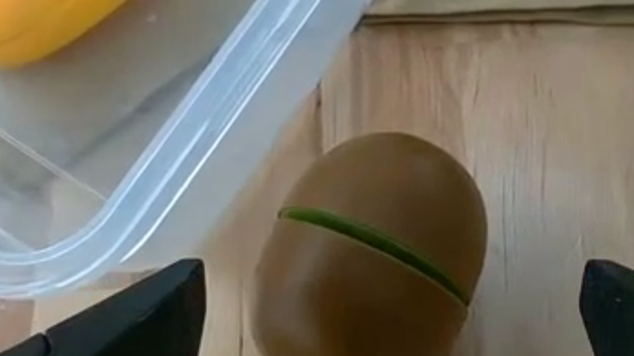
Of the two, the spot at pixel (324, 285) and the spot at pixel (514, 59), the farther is the spot at pixel (514, 59).
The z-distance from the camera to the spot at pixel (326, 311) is 4.9 in.
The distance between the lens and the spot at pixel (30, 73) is 8.4 in.
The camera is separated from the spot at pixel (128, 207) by 4.5 in.
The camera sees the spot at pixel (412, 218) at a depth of 5.1 in.
